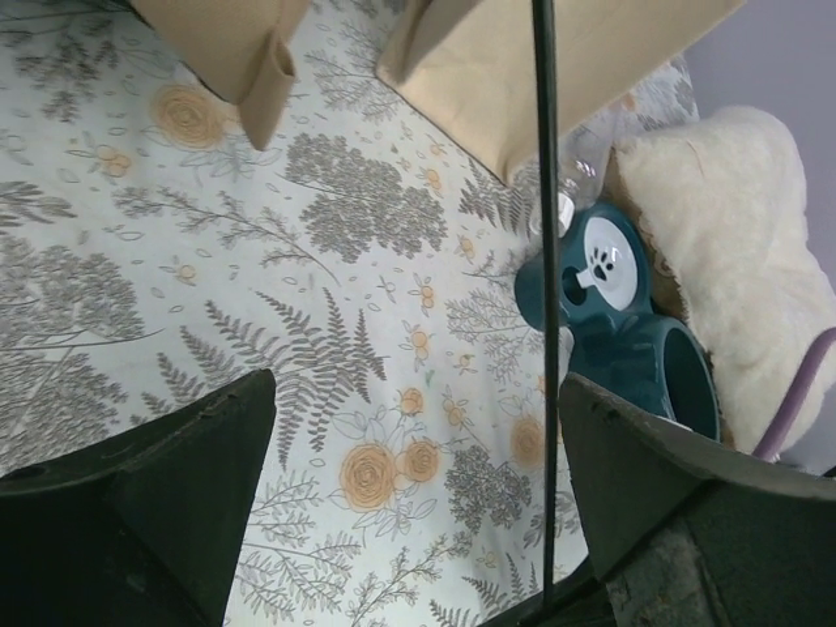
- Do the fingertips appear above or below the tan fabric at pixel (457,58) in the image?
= below
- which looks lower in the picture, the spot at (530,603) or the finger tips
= the spot at (530,603)
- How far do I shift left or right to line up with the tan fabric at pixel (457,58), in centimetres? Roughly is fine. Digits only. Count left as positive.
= -3
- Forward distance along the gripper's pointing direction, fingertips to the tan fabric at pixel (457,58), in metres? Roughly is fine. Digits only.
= 0.31
